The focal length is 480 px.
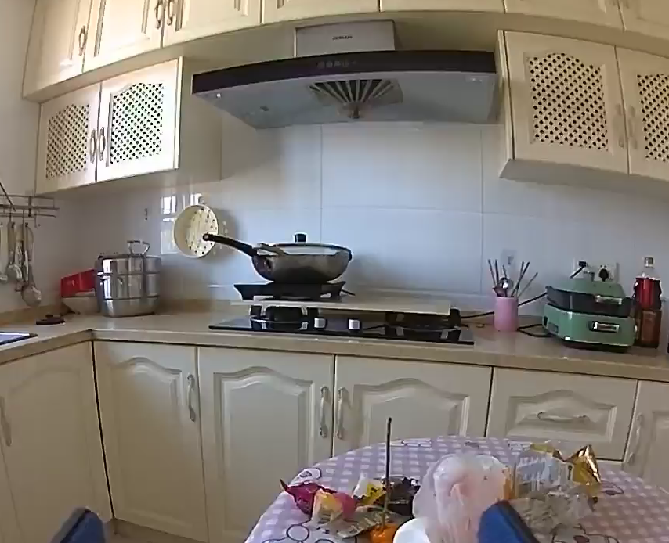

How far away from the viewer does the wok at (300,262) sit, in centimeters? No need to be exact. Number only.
152
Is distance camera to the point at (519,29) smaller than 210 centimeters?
yep
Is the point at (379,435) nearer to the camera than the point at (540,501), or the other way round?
point at (540,501)
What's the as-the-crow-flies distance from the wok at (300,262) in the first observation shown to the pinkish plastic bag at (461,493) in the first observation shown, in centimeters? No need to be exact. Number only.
114
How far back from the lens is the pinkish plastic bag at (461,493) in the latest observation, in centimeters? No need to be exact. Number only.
42
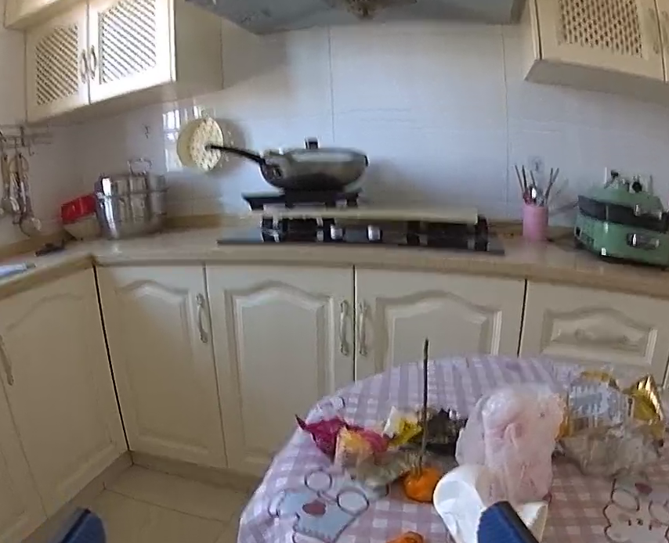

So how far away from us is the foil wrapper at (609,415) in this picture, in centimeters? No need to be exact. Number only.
44
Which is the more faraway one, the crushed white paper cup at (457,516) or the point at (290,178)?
point at (290,178)
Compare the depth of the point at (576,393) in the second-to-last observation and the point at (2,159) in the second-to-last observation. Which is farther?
point at (2,159) in the second-to-last observation
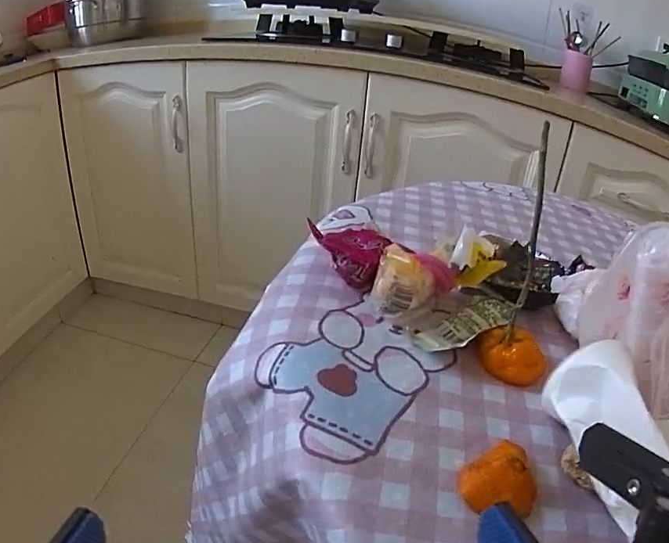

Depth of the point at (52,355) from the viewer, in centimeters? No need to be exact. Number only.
121
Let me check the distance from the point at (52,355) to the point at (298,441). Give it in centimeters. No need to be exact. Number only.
129
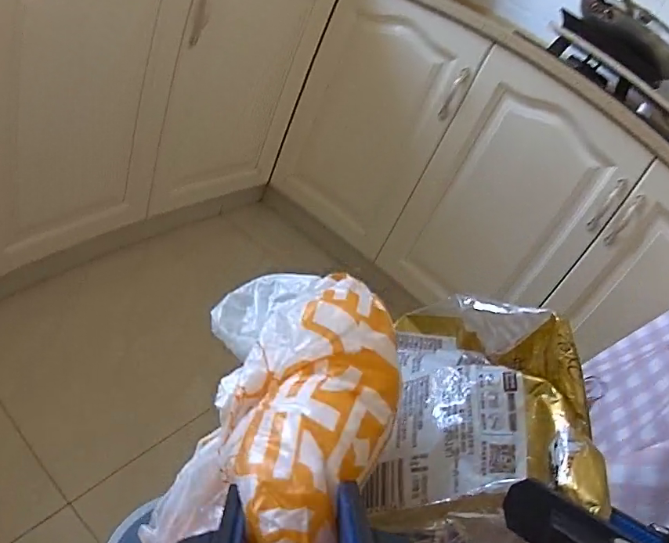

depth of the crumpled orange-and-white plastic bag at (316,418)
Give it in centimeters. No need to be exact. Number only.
13
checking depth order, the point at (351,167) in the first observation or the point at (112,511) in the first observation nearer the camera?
point at (112,511) in the first observation
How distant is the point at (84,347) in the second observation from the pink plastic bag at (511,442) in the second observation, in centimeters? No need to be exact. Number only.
136
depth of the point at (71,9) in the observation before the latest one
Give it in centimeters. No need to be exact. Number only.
125
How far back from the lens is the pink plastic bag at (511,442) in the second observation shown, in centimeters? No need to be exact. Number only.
35
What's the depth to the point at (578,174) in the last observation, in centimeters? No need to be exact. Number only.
93
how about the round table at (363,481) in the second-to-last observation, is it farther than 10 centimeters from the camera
yep
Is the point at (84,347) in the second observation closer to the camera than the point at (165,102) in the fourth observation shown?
nope
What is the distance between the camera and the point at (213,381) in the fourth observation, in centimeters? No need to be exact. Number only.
94
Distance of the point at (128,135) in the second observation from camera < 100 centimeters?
nope
